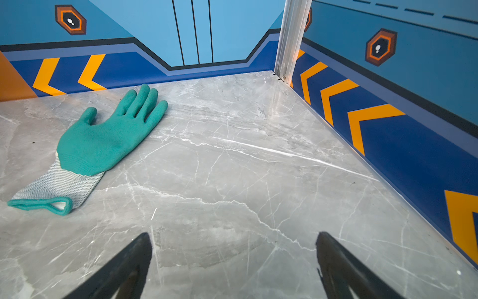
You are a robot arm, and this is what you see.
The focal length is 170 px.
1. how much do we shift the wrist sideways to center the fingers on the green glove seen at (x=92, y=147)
18.0 cm left
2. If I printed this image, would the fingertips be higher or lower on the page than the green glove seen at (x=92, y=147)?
lower
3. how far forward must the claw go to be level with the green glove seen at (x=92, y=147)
13.1 cm
